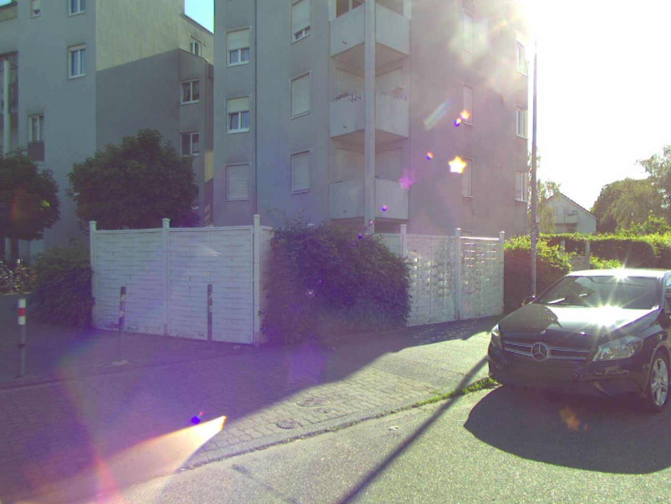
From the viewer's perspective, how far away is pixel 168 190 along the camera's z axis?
15.5m

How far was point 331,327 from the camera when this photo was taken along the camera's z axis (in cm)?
907

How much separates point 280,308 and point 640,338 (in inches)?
195

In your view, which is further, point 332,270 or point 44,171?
point 44,171

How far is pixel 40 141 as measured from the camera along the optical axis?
23.7 metres

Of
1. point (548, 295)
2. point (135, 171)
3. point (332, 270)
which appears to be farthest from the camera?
point (135, 171)

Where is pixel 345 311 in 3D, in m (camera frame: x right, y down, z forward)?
(0.17, 0.97, 8.75)

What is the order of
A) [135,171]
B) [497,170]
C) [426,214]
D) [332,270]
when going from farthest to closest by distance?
1. [497,170]
2. [426,214]
3. [135,171]
4. [332,270]

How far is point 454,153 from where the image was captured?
63.0 feet

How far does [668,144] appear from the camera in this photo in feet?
175

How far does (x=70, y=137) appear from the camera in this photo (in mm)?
23020

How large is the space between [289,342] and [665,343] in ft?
16.6

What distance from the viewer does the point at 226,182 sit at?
71.0 feet

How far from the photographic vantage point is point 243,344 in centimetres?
819

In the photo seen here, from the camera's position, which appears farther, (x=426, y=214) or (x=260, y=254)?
(x=426, y=214)

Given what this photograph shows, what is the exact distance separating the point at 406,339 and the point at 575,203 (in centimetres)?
7267

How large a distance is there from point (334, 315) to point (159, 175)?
8.98m

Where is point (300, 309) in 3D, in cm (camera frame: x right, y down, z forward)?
(-55, 86, 800)

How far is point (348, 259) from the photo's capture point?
28.8 ft

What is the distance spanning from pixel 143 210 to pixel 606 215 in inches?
2881

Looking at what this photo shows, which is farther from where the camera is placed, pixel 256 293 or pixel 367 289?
pixel 367 289

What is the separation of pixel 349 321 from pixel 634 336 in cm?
476

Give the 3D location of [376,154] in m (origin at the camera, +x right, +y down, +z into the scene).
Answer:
(1.49, -3.44, 18.97)
